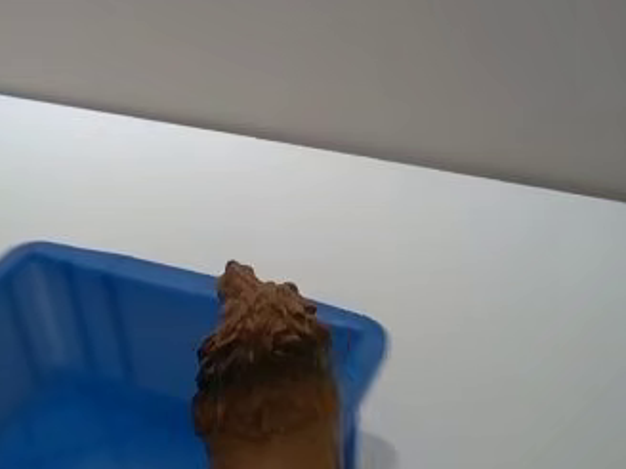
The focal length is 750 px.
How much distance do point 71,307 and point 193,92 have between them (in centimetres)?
28.4

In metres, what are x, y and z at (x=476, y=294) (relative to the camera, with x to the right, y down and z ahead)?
(0.089, 0.034, 0.419)

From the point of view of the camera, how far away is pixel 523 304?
0.41m

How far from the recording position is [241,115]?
579mm

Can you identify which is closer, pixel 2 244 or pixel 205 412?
pixel 205 412

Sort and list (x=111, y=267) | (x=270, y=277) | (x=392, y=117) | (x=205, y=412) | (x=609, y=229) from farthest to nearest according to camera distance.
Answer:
(x=392, y=117) → (x=609, y=229) → (x=270, y=277) → (x=111, y=267) → (x=205, y=412)

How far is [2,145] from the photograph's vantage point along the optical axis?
56.2cm

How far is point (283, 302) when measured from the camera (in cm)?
16.8

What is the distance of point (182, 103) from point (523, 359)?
1.115 ft

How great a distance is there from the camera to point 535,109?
0.50m

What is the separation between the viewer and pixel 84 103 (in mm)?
626

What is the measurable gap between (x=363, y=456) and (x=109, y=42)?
0.40 metres

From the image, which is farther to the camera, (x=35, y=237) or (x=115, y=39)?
(x=115, y=39)

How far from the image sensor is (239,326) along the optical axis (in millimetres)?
163

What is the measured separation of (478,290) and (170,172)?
231mm

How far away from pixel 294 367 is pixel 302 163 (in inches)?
15.07

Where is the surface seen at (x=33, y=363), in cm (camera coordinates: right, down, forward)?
(-13.4, 6.1, 34.6)

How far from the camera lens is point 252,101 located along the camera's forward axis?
0.57 meters

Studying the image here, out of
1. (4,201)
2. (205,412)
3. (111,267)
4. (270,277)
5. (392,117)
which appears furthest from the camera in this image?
(392,117)

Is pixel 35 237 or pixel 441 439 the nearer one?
pixel 441 439

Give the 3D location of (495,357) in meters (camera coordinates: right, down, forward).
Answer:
(0.090, 0.062, 0.378)

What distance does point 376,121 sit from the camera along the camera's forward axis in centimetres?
54.5
